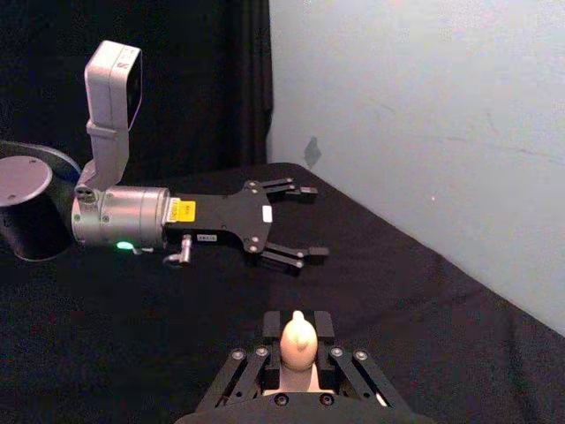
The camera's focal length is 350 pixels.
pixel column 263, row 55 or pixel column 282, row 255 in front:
pixel column 282, row 255
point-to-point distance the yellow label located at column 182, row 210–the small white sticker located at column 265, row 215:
0.076 metres
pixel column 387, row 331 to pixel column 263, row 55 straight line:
0.719 metres
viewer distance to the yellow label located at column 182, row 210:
0.319 metres
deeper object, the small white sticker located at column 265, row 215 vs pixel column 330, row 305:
pixel column 330, row 305
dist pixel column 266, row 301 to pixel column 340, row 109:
0.411 metres
